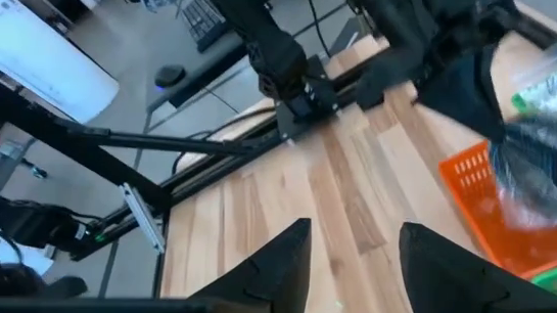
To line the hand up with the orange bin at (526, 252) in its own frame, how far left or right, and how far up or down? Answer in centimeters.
Right 20.2 centimeters and down 14.1 centimeters
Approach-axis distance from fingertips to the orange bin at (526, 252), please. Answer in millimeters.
199 millimeters
